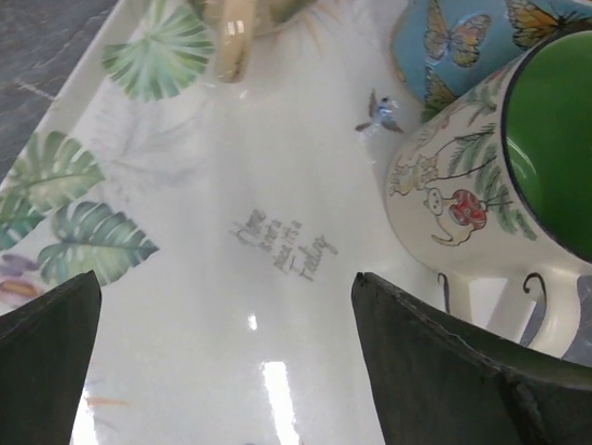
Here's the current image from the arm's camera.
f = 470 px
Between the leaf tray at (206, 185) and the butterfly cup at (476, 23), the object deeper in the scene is the leaf tray.
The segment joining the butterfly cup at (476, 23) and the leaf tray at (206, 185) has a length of 163 millimetres.
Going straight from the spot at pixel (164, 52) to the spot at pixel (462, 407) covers 271 millimetres.
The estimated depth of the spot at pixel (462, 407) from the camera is 85 millimetres.
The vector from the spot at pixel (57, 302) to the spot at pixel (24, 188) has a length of 188 millimetres.
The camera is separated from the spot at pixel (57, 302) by 106 millimetres.
